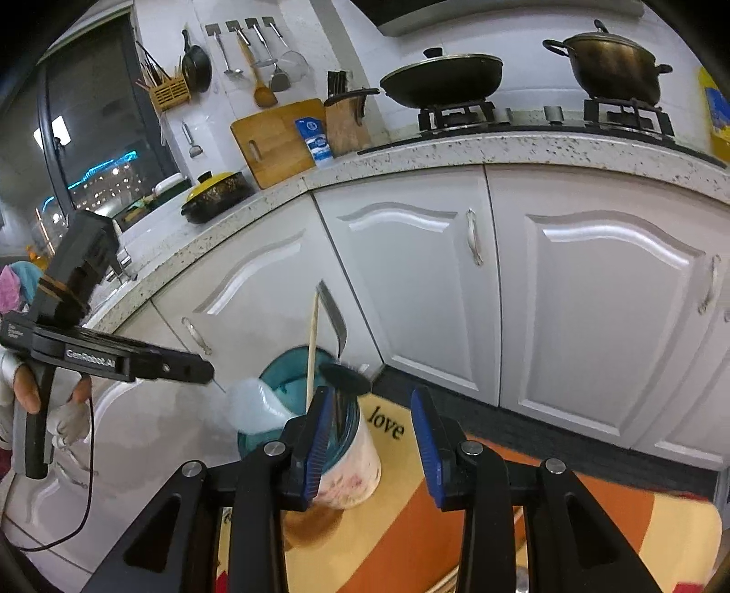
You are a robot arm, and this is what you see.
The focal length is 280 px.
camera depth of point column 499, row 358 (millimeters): 620
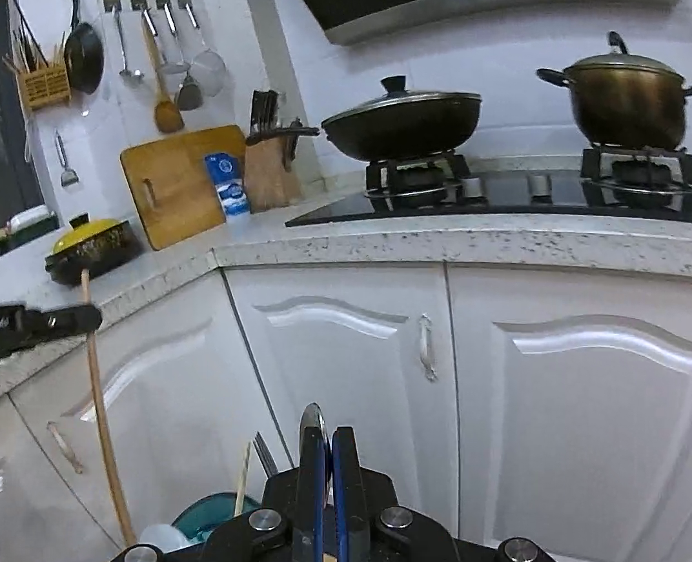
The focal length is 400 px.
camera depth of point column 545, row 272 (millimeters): 428
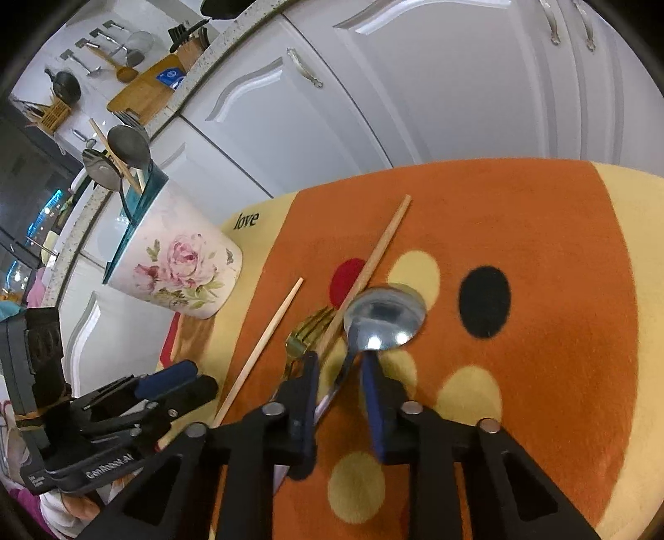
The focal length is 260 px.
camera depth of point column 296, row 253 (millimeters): 198
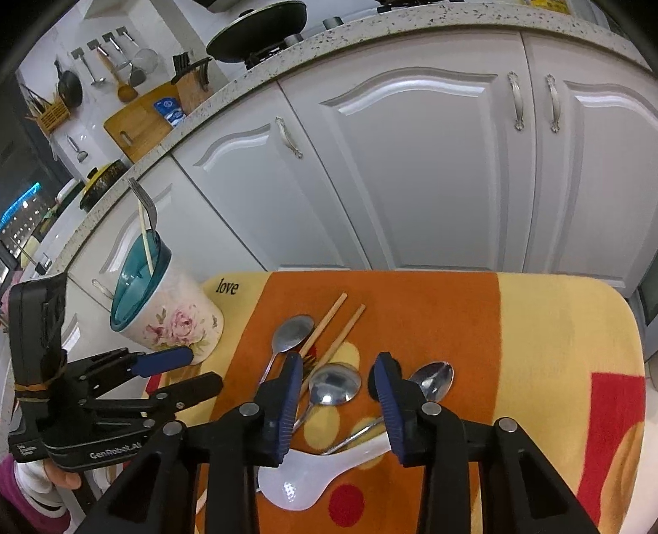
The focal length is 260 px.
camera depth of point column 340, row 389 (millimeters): 187
